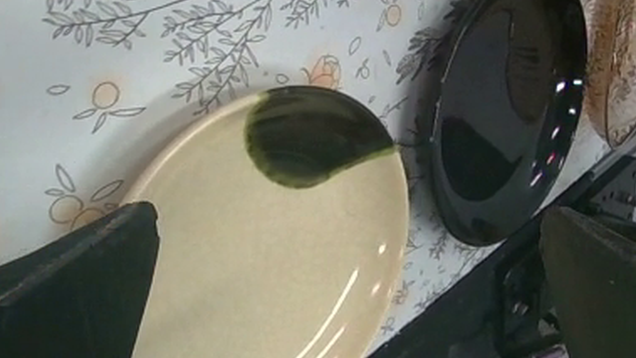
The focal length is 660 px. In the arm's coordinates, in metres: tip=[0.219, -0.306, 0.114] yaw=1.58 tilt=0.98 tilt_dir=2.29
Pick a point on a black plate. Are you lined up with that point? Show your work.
Black plate: at (510, 94)
Where the gripper would land if it went straight down: (159, 150)
Gap right in the image ≈ 0.214 m
Gap up in the image ≈ -0.020 m (measured parallel to the ground, though from here the point appears above the landing spot)
Image right, in the arm's axes = (cos(yaw), sin(yaw)) = (cos(1.58), sin(1.58)) = (-0.009, 1.000)
Image up, in the arm's axes = (-sin(yaw), cos(yaw)) = (-1.000, -0.009)
Move = gap right * image right + gap up * image up = 0.214 * (-0.009, 1.000) + (-0.020) * (-1.000, -0.009) = (0.018, 0.214) m
New position = tip + move = (0.219, -0.306) + (0.018, 0.214) = (0.237, -0.092) m
Distance to move = sqrt(0.018^2 + 0.214^2) = 0.215 m
Lined up (within 0.02 m)? 0.215 >= 0.02, so no
